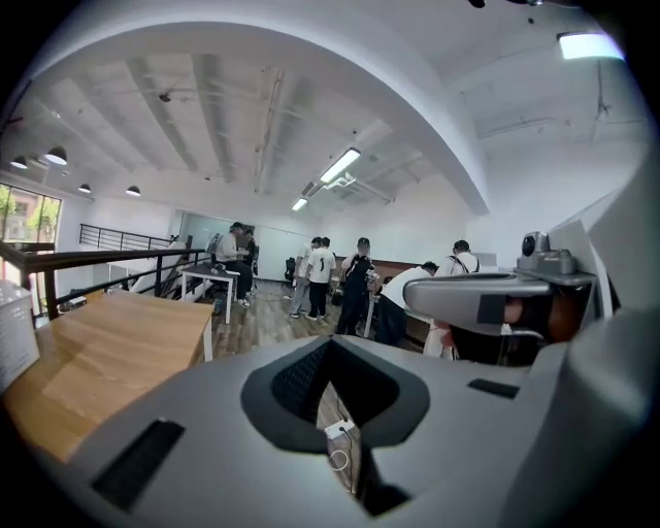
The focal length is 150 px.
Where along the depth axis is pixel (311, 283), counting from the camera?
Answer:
3.08 metres
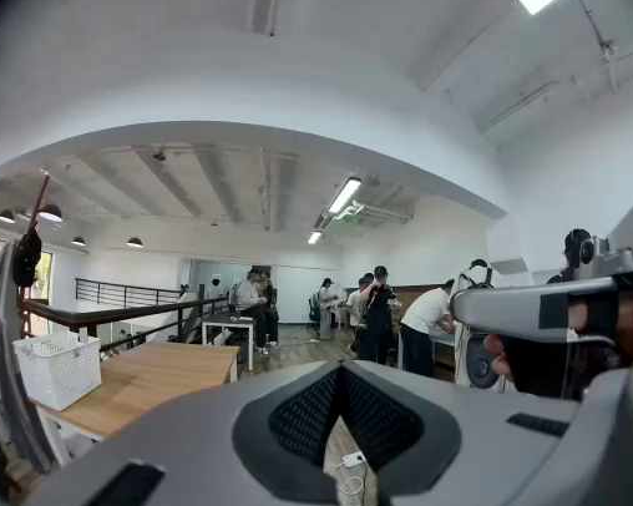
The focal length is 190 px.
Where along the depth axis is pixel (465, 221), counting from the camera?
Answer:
2.20 metres
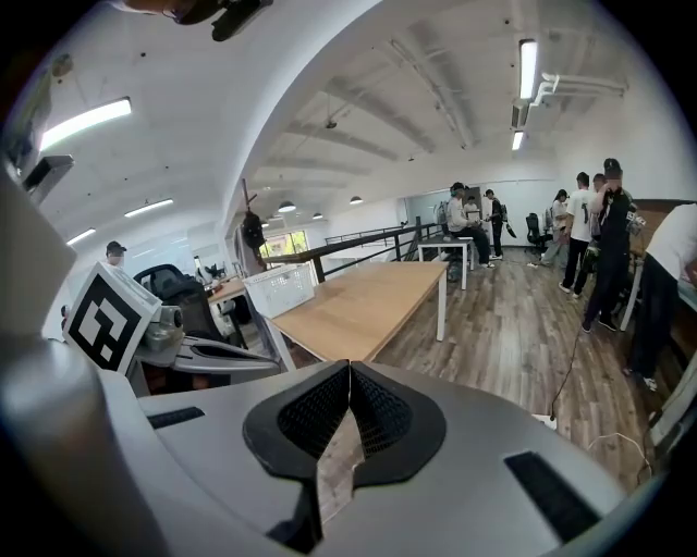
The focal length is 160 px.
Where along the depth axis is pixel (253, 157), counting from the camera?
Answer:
1.33 metres
